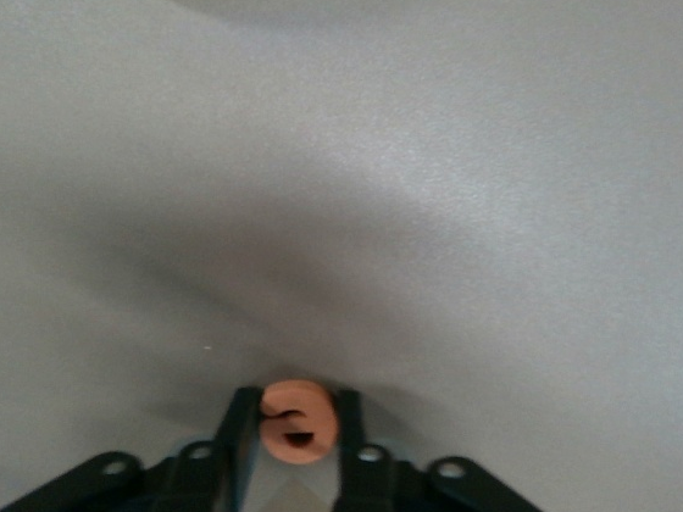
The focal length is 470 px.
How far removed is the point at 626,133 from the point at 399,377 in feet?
0.345

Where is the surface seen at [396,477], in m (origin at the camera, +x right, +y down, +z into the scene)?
(0.013, 0.053, 0.115)

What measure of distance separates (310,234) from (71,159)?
0.263 ft

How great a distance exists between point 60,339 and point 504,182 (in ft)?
0.505

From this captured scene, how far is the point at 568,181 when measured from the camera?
14.9 centimetres

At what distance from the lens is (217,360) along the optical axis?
15.6 cm

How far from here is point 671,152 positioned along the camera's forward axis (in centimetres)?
14.8

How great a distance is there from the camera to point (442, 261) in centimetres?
15.2

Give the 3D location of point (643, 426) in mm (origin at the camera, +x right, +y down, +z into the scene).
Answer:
(100, 56, 159)

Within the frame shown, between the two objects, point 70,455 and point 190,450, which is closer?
point 190,450

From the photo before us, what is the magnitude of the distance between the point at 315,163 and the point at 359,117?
0.020 metres

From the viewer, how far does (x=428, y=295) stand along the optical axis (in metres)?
0.153

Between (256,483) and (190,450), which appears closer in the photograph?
(190,450)

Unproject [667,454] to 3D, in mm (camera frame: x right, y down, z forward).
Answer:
(109, 66, 160)

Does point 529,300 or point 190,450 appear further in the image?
point 529,300

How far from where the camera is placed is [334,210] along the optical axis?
0.150 meters

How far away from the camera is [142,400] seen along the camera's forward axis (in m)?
0.157

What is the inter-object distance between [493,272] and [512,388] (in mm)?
39

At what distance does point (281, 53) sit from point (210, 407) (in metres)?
0.117

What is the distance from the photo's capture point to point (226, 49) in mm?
144

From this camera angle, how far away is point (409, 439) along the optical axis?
0.522 feet
